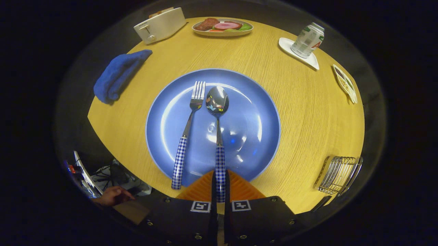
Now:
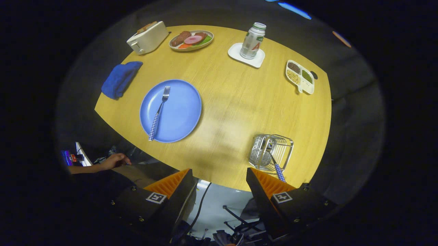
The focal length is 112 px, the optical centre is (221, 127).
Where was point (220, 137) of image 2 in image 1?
[295, 170]
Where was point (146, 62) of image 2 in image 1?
[157, 50]
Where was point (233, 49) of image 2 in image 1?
[281, 43]
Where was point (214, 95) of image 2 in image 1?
[284, 102]
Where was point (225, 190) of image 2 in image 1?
hidden
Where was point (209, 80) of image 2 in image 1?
[270, 77]
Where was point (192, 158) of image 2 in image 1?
hidden
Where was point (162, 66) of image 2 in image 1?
[185, 53]
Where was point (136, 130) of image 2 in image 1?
[142, 157]
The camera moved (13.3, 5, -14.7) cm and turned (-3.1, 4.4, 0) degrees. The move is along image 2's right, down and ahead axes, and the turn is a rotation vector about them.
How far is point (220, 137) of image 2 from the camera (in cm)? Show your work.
Match in image 1: (295, 170)
Lens distortion: too large to triangulate
Depth ≈ 32.8 cm
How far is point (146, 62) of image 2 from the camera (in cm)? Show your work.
Match in image 1: (157, 50)
Lens distortion: too large to triangulate
Depth ≈ 36.0 cm
